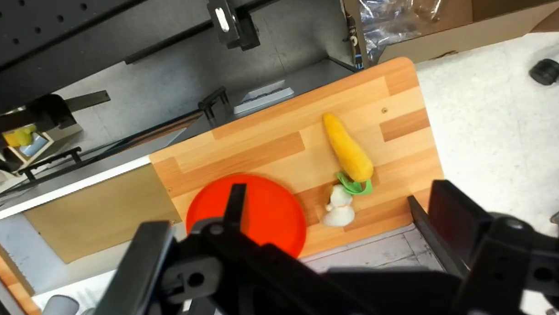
Check which of the point at column 348, row 115 and the point at column 130, row 127 is farther from the camera. Answer: the point at column 130, row 127
How much is the distance from the point at column 284, row 91 to the point at column 383, row 261? (Unit: cm) Answer: 31.9 cm
Which of the two, the point at column 79, row 52 or the point at column 498, row 127, is further from the camera? Answer: the point at column 498, row 127
Does the point at column 284, row 91 appear closer to the camera than the point at column 383, row 261 in this picture? Answer: no
Would you say the point at column 5, row 11 lies more than 16 cm from where the camera is? Answer: yes
So how far is the point at column 130, row 127 from the point at column 348, row 115? (Unit: cm) Answer: 85.4 cm
Please estimate how far the point at column 79, row 52 lies from the point at column 5, row 11. (Unit: cm) Answer: 7.2 cm
